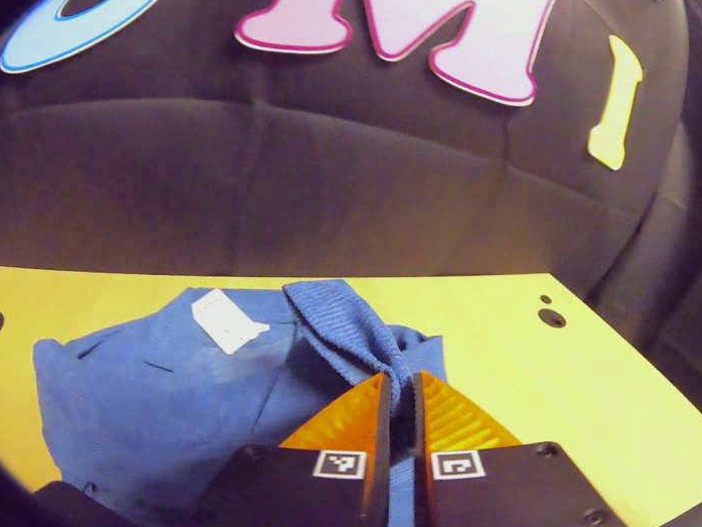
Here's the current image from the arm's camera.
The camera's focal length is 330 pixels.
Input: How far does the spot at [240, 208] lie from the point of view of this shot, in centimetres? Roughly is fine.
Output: 36 centimetres.
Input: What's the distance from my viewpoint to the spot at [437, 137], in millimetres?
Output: 343 millimetres.
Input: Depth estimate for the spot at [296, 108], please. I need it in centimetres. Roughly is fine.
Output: 30 centimetres.
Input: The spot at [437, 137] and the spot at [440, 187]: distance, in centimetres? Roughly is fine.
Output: 8 centimetres.
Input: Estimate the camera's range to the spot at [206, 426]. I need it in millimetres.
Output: 217 millimetres.
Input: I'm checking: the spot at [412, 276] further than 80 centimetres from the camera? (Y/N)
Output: N.
